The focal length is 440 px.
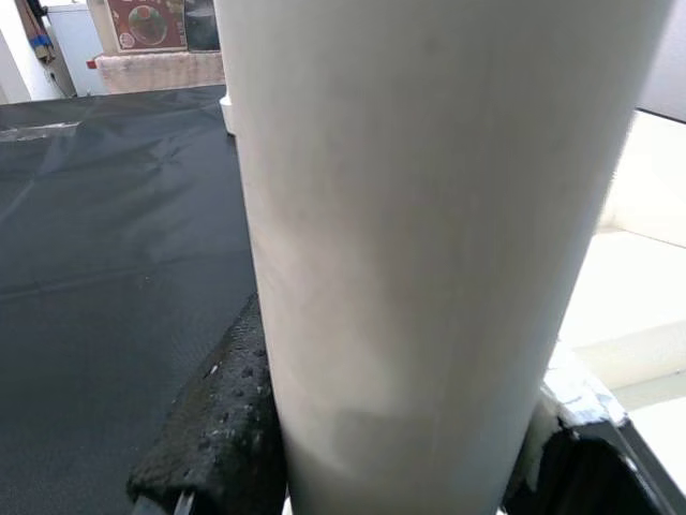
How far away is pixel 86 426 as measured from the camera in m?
0.208

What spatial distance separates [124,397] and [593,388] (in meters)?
0.224

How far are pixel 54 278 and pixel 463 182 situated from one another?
34.9 centimetres

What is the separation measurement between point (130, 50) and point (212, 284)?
4.090 ft

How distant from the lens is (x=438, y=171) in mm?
47

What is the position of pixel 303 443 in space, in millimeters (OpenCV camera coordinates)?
(-6, 25, 60)

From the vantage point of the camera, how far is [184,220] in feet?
1.251

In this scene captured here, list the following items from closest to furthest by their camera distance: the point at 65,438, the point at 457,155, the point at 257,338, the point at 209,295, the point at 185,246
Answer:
the point at 457,155
the point at 257,338
the point at 65,438
the point at 209,295
the point at 185,246

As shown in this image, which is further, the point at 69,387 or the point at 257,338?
the point at 69,387

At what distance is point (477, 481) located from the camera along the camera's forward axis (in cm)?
6.0

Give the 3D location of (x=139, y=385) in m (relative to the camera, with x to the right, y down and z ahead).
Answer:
(-0.109, 0.067, 0.229)

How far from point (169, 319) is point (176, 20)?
4.133ft

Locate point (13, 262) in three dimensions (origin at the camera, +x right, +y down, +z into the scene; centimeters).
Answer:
(-25.5, 0.4, 33.3)

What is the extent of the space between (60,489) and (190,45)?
52.43 inches

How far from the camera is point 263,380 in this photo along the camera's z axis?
0.062m

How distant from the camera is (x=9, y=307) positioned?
286mm

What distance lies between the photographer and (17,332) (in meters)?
0.266

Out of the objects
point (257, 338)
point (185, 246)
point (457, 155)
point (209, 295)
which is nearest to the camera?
point (457, 155)

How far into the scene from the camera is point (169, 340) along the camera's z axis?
257 millimetres

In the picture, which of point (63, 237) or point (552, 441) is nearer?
point (552, 441)

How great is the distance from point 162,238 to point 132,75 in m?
1.116

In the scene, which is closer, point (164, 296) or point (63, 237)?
point (164, 296)

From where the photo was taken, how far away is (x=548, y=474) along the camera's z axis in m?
0.061
